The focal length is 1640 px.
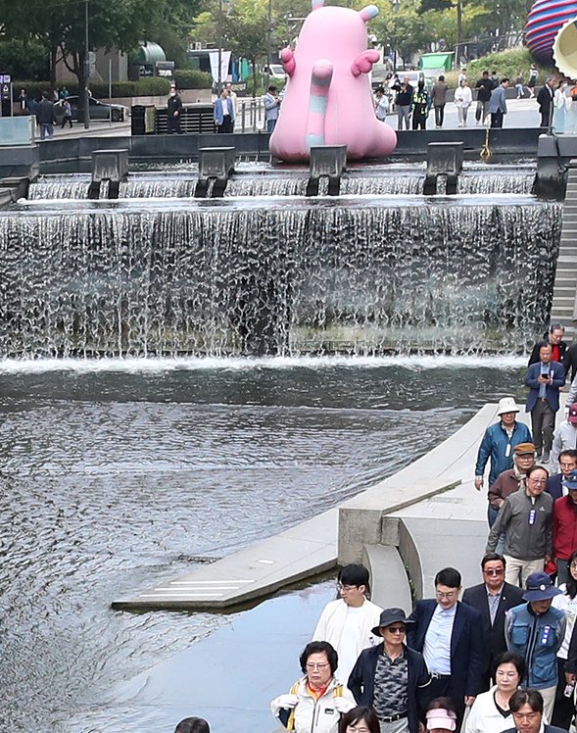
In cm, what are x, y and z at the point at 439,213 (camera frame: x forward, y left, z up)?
(3074, -281, 282)

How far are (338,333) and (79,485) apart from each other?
11.2 meters

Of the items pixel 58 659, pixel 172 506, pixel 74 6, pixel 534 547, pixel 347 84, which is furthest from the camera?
pixel 74 6

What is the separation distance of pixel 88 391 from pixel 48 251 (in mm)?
5227

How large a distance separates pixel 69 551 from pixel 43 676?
3806mm

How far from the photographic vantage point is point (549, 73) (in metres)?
48.9

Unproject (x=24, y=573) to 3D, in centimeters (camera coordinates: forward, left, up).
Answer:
(1676, 272, -213)

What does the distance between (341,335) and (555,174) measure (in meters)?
5.54

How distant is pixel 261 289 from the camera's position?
31.3m

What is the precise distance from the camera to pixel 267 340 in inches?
1224

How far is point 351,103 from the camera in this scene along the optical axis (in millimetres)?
37898

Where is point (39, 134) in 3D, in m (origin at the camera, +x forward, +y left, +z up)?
(41.67, 6.18, 5.71)

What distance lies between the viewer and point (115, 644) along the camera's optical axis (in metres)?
14.6

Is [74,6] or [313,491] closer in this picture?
[313,491]

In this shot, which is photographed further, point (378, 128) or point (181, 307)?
point (378, 128)

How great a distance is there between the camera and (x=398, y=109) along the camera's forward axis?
50.5m

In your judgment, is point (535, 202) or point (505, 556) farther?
point (535, 202)

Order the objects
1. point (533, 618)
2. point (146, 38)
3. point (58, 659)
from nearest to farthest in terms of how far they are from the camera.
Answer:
point (533, 618) → point (58, 659) → point (146, 38)

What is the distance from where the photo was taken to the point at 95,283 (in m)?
31.5

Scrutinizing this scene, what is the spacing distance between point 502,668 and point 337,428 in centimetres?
1605

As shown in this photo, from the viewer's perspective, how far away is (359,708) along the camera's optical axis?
7.78 metres

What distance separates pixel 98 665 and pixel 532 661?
18.1 feet

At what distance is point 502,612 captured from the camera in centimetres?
975
